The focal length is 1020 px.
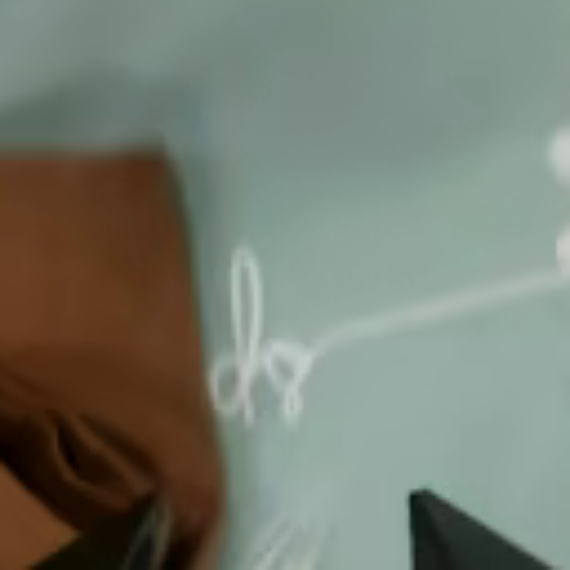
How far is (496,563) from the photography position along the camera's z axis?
6.18 inches

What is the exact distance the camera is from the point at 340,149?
9.20 inches

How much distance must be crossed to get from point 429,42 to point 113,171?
0.082m

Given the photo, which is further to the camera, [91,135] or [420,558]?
[91,135]

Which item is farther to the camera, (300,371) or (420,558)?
(300,371)

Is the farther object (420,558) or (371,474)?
(371,474)

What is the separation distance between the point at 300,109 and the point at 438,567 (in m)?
0.110

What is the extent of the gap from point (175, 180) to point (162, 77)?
2.5 cm

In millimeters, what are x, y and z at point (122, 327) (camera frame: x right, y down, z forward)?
(-40, 11, 252)

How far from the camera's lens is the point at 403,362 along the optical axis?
0.245 metres

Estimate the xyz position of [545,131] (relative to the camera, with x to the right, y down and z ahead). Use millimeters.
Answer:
(54, -32, 215)

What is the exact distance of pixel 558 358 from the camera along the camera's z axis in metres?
0.230

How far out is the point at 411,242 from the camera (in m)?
0.234

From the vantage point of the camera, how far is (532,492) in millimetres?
242

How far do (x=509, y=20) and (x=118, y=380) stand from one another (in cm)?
12.5

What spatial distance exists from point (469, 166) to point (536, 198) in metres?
0.016

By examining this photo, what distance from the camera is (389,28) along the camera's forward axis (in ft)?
0.730

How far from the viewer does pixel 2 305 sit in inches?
10.01

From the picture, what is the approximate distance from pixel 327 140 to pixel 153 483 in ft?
0.319

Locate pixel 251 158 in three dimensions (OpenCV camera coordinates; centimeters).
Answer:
(-0.8, -3.0, 24.2)

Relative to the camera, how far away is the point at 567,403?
0.762 feet
